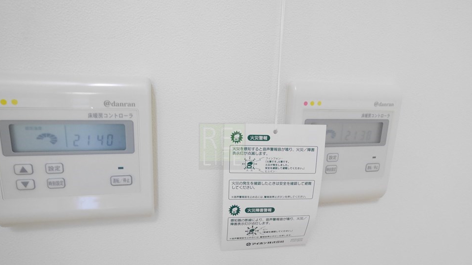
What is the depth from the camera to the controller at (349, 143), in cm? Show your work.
Edges: (341, 82), (341, 202)
Actual span across the view ~ 12.4 cm
Apparent span = 202 - 82 = 120 px
Focal length ~ 250 px
Depth = focal length * actual span / apparent span = 250 * 12.4 / 120 = 25.8 cm
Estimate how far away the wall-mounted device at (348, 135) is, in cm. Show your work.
Edges: (342, 82), (342, 202)
Actual span across the view ~ 12.3 cm
Apparent span = 202 - 82 = 120 px
Depth = focal length * actual span / apparent span = 250 * 12.3 / 120 = 25.6 cm
